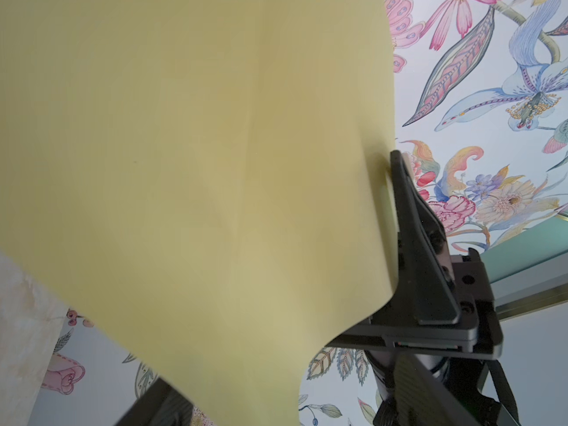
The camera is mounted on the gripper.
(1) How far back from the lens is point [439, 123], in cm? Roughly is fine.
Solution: About 44 centimeters from the camera.
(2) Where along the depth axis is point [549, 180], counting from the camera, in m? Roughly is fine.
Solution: It's roughly 0.56 meters from the lens.
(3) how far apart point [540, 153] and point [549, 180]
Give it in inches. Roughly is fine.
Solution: About 4 inches.
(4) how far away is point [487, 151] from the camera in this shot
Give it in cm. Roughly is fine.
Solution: Maybe 49 centimeters.
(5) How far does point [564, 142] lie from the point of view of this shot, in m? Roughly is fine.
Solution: 0.48 meters or so.
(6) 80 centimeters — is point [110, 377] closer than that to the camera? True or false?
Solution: True.
